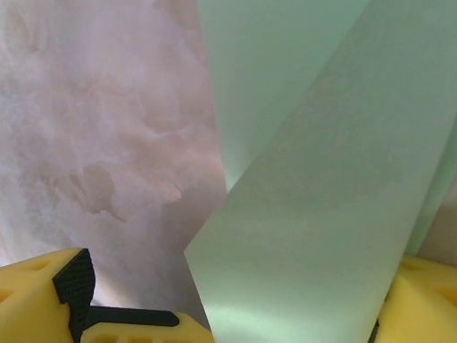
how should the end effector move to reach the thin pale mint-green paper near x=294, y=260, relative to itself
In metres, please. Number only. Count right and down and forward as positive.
(0.018, -0.005, -0.003)
